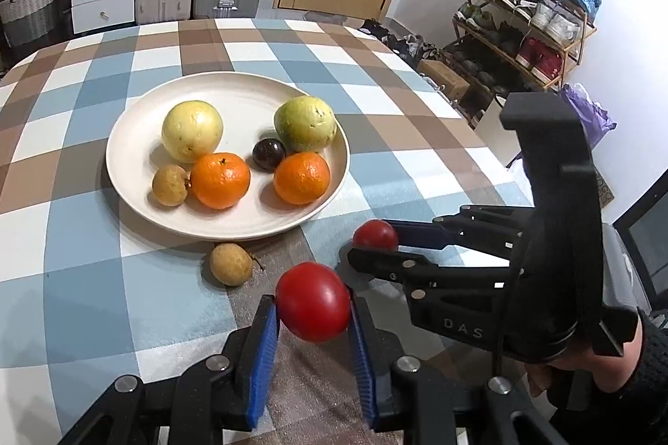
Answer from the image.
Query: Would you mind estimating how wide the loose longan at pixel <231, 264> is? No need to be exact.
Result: Around 3 centimetres across.
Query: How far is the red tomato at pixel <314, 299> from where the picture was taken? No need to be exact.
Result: Depth: 11 centimetres.
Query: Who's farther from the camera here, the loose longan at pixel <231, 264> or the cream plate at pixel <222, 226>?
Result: That would be the cream plate.
